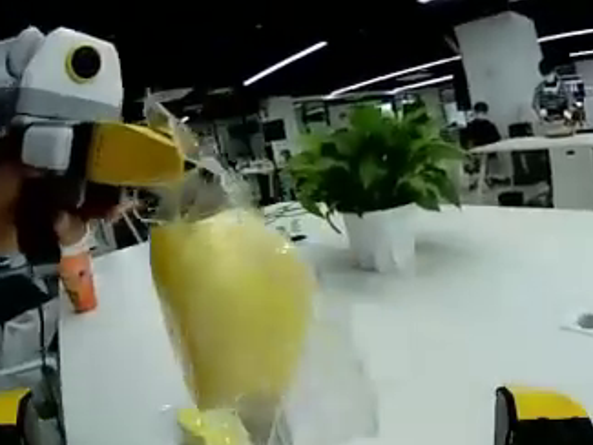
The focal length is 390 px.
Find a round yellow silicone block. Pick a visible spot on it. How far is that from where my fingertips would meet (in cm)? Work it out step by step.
Where the fingertips would meet: at (298, 383), depth ≈ 12.8 cm
Round yellow silicone block: at (234, 283), depth ≈ 11.8 cm
Forward = object depth − fingertip depth = 11.8 − 12.8 = -1.0 cm
Right of the fingertips ≈ -2.1 cm
Down from the fingertips ≈ -3.8 cm
Total distance = √(forward² + right² + down²) = √((-1.0)² + (-2.1)² + (-3.8)²) = 4.5 cm
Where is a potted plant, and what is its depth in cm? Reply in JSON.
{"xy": [371, 170], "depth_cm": 66.3}
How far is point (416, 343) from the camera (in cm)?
46.7
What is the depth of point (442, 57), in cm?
508.3
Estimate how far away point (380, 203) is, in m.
0.712
